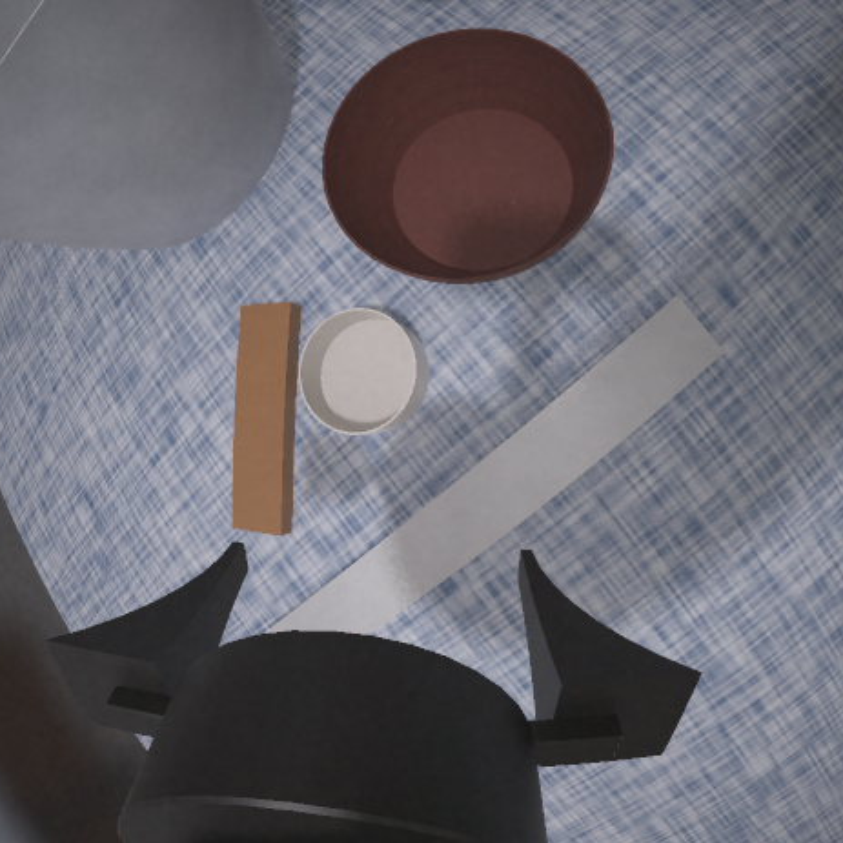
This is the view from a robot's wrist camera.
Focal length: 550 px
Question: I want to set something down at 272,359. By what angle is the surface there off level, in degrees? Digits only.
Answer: 0

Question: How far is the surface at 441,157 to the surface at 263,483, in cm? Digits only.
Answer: 18.6

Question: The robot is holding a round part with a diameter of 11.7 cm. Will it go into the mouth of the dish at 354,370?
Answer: no

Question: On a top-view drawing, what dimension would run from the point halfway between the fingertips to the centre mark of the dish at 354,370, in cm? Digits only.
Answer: 7.5

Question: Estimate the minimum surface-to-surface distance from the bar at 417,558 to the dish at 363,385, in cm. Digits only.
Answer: 3.7

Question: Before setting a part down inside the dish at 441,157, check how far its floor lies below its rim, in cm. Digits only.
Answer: 4.6

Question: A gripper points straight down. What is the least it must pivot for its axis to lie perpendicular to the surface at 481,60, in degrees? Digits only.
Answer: 72

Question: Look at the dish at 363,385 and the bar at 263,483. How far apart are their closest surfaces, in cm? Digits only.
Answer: 1.4

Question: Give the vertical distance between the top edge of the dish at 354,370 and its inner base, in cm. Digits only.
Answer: 2.0

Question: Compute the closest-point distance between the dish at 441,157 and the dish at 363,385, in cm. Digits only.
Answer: 2.1

